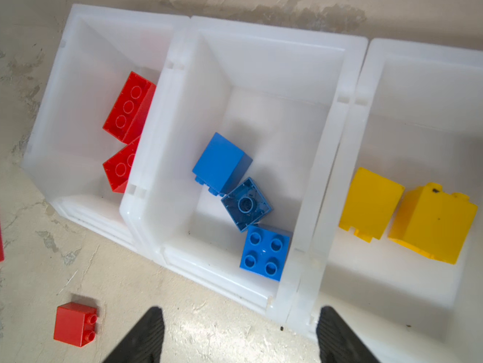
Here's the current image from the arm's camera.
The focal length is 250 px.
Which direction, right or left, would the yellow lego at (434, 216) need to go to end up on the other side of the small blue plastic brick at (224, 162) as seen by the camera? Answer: left
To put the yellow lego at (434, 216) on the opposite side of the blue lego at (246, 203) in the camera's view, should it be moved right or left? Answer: left
